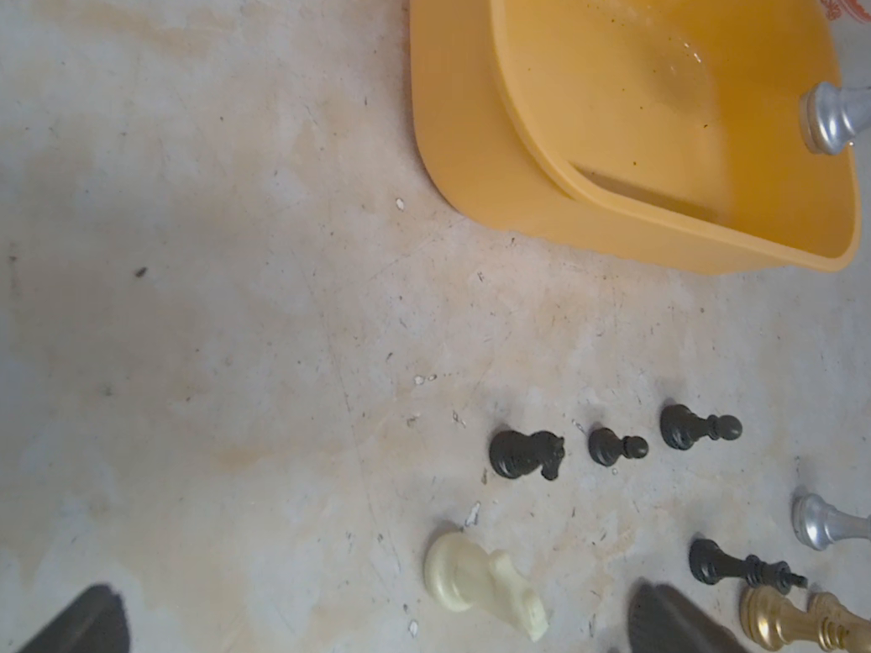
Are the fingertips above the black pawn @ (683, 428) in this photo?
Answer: No.
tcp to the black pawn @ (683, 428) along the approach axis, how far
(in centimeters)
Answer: Along where the gripper points, the separation between its tips and the black pawn @ (683, 428) is 14.8 centimeters.
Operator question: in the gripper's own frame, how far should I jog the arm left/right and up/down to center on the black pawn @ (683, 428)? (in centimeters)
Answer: The in-plane displacement from the gripper axis to the black pawn @ (683, 428) amounts to 15.4 centimeters right and 9.3 centimeters down.
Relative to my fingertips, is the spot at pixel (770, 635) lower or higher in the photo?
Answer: The spot at pixel (770, 635) is lower in the photo.
